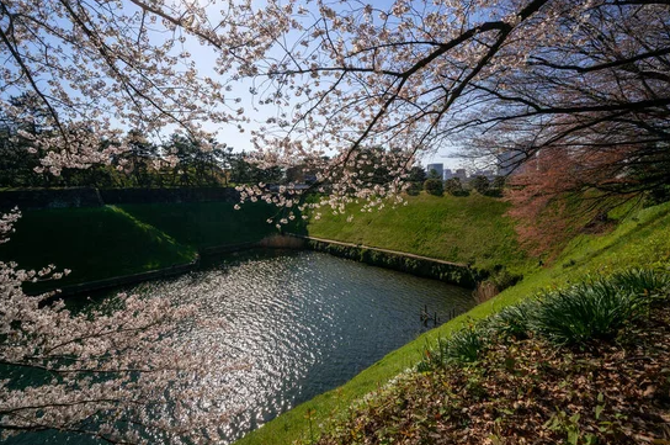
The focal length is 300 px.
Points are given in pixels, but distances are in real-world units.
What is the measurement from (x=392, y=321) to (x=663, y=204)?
38.4 ft

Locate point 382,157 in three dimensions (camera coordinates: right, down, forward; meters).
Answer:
(1.15, -1.61, 7.41)

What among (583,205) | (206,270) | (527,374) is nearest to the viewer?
(527,374)

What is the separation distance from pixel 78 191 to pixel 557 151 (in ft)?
115

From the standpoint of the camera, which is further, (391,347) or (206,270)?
(206,270)

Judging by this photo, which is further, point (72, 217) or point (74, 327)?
point (72, 217)

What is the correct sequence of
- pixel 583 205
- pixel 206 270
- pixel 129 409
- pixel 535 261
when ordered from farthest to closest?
1. pixel 206 270
2. pixel 535 261
3. pixel 583 205
4. pixel 129 409

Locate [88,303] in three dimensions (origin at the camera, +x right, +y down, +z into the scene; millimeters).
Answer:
(-14421, 4731, 16843)

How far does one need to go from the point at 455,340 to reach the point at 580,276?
14.7ft

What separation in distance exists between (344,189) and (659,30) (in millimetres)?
6757

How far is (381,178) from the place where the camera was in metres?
7.07

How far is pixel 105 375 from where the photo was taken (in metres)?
9.75

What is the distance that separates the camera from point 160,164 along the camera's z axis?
654 centimetres

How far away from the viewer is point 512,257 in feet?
62.3

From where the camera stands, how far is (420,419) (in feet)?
11.9

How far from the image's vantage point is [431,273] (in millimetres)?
20771

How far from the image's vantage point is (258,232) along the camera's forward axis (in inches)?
1404

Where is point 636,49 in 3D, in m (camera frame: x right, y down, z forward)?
(5.84, -3.36, 6.02)

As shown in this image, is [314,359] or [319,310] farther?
[319,310]

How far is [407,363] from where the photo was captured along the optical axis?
7735 millimetres

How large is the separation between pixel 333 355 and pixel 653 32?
12402mm

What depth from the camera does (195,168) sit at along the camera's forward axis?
46435 mm

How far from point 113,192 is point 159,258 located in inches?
486
